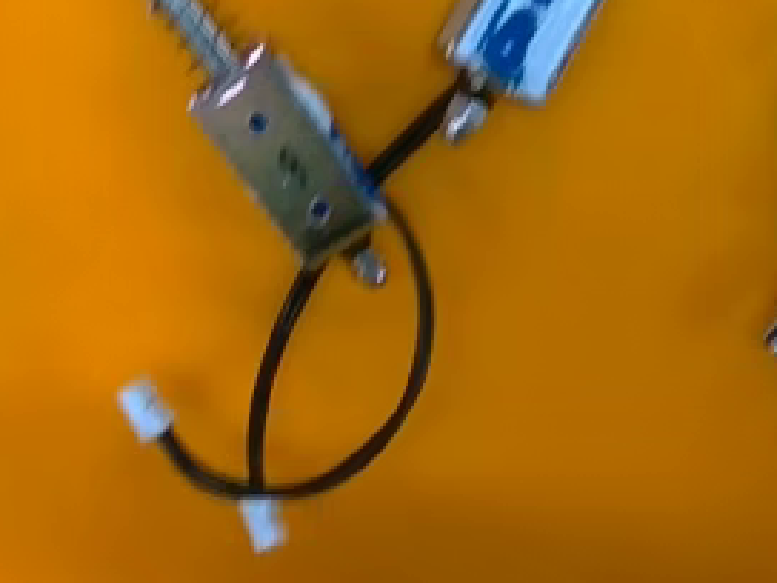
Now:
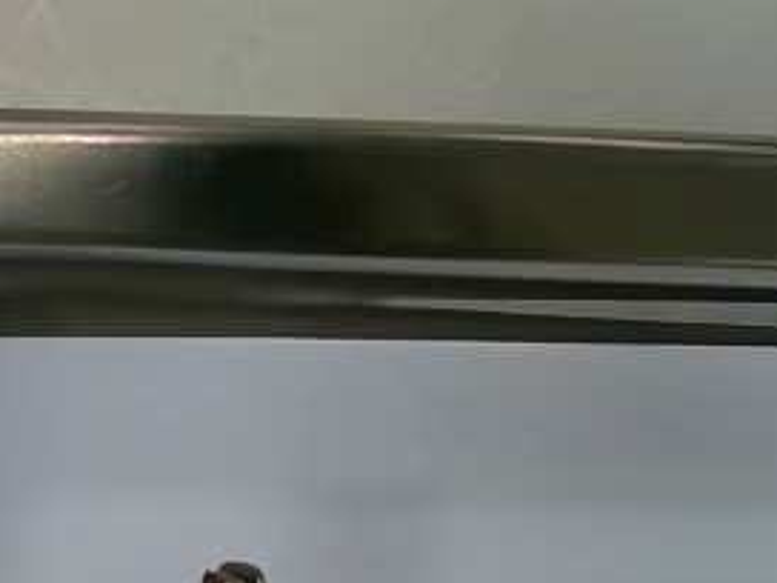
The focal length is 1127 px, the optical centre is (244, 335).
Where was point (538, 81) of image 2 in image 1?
out of view
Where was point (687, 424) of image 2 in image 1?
out of view
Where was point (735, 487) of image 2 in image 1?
out of view
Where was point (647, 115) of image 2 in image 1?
out of view
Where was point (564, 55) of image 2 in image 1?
out of view
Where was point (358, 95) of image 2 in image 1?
out of view
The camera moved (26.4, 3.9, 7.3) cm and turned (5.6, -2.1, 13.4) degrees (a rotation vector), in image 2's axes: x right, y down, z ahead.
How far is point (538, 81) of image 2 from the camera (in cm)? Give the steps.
Match in image 1: out of view, so can't triangulate
Depth: about 12.6 cm
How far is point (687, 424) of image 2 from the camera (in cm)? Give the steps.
Match in image 1: out of view, so can't triangulate
Depth: about 13.6 cm
